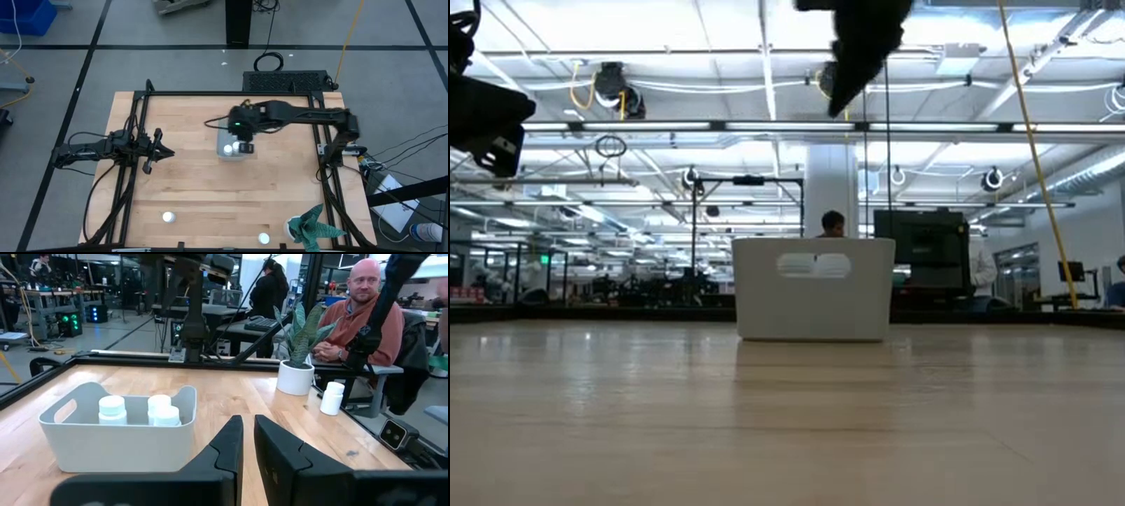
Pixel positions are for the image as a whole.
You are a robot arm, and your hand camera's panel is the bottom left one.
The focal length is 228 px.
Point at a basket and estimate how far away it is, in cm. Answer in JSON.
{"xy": [119, 429], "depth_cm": 27.8}
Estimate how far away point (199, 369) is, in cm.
76.0
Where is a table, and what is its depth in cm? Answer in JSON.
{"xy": [287, 416], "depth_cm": 50.6}
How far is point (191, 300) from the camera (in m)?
0.657
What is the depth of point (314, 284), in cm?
70.0
